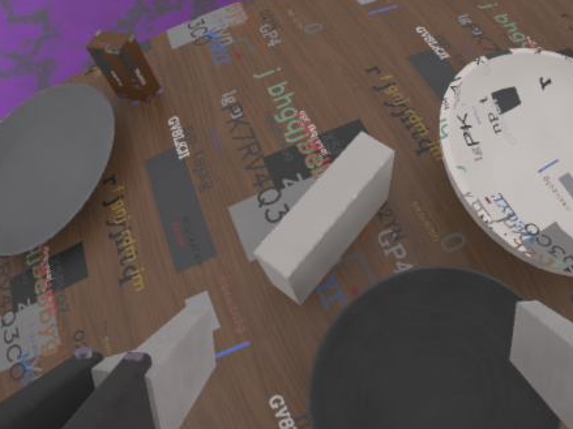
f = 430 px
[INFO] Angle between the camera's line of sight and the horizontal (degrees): 64°
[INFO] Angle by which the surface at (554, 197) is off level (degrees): 0°
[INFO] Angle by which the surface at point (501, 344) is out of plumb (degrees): 41°
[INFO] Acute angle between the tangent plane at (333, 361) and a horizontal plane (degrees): 61°
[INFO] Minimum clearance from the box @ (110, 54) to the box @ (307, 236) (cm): 17.7 centimetres
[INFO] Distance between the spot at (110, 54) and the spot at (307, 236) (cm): 20.5 centimetres
